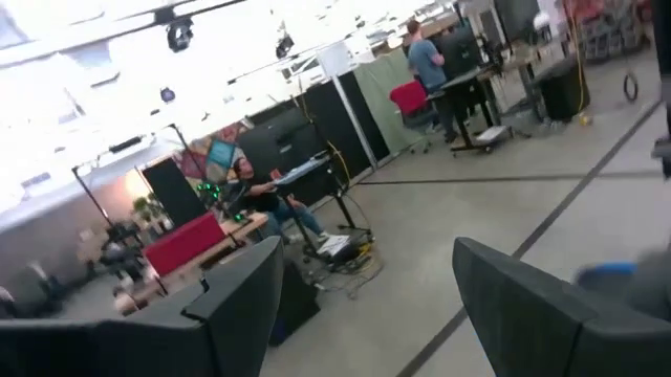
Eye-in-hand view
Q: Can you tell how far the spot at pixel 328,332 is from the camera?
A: 2407 mm
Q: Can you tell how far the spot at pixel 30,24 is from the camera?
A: 2423 mm
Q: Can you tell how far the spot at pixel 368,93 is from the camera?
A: 5750 mm
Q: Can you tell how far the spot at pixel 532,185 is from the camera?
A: 2993 mm
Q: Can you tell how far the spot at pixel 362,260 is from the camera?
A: 3150 mm
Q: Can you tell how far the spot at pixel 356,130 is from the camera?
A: 5686 mm
